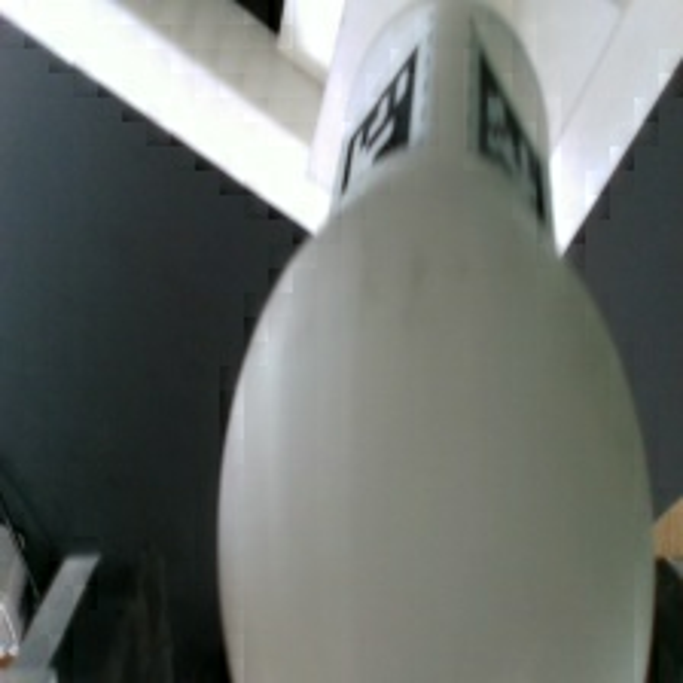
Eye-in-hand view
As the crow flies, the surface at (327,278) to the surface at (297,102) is 12.2 centimeters.
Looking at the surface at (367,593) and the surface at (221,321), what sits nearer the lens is the surface at (367,593).
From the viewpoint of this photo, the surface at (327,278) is 5.9 centimeters away.
